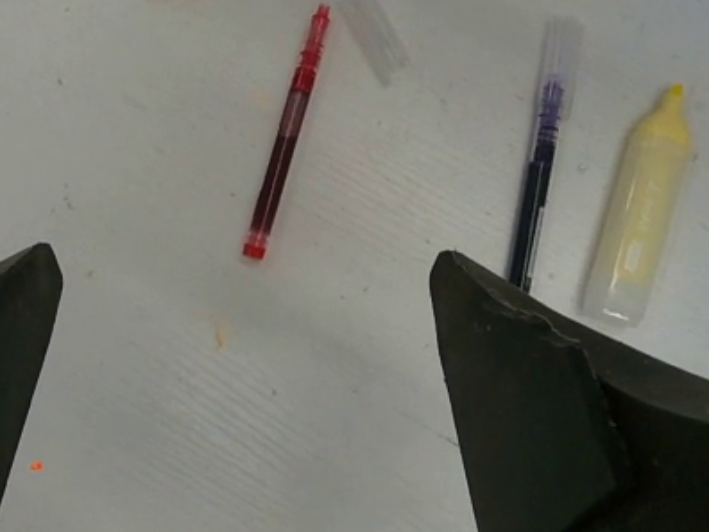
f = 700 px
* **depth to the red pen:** 30.7 centimeters.
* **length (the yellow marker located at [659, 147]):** 10.3 centimeters.
